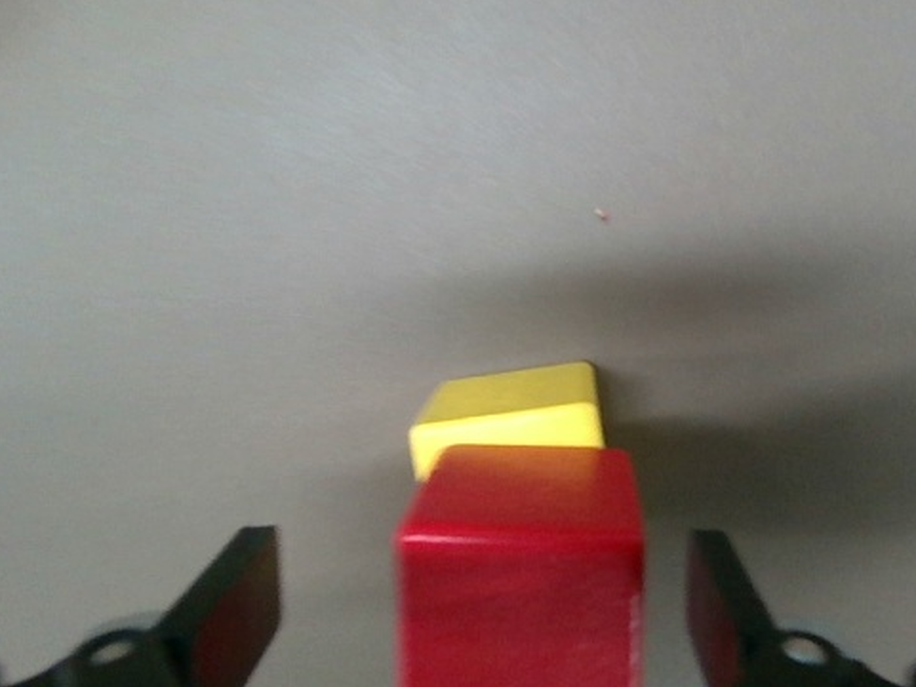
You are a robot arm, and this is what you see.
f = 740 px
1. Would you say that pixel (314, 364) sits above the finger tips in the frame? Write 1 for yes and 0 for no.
1.
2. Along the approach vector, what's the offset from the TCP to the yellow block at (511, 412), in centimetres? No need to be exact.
4 cm.
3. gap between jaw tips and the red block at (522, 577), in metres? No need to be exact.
0.02 m.
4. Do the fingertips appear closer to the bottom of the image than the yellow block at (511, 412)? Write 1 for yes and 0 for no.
1.
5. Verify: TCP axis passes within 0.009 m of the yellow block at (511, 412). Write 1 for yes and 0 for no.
0
